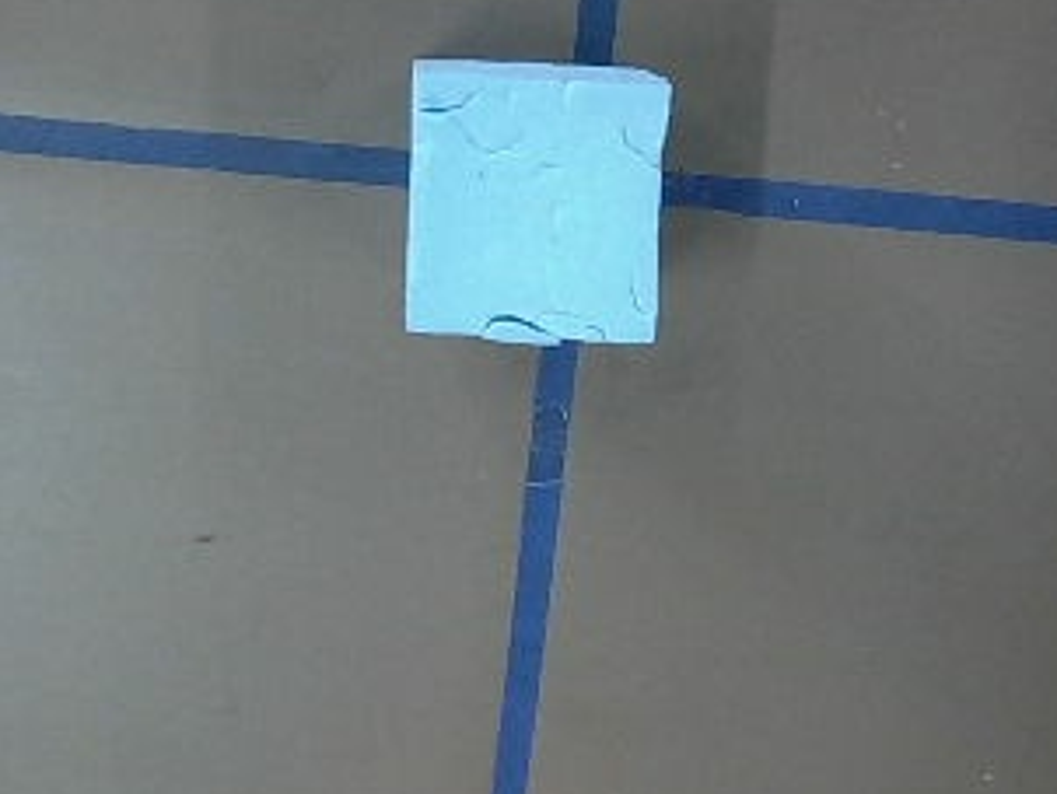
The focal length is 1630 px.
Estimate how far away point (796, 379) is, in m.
0.444
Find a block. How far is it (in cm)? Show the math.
Position in the image: (530, 155)
Opposite edges: (531, 340), (543, 64)
Apparent size = sqrt((543 - 531)**2 + (340 - 64)**2) = 276 px
Real size ~ 6.4 cm
Depth = focal length * real size / apparent size = 1630 * 6.4 / 276 = 37.8 cm
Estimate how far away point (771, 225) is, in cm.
43.4
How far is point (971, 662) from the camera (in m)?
0.465
